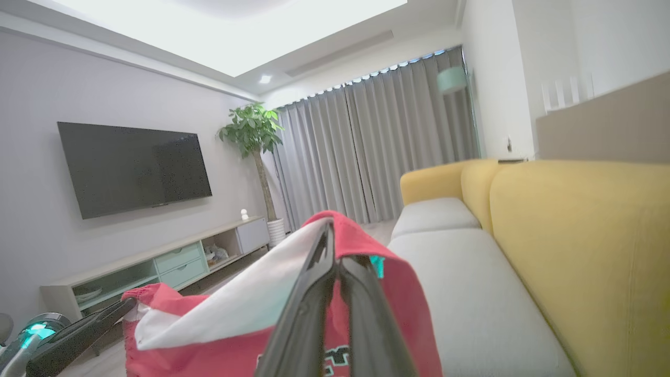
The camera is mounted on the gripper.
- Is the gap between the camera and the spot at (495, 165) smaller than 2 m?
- Yes.
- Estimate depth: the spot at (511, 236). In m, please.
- 1.04 m.
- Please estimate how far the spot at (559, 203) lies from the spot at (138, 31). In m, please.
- 3.03 m.
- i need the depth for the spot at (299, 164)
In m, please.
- 4.04 m.
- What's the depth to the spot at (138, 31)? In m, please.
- 2.08 m.
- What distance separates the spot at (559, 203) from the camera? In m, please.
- 0.63 m.
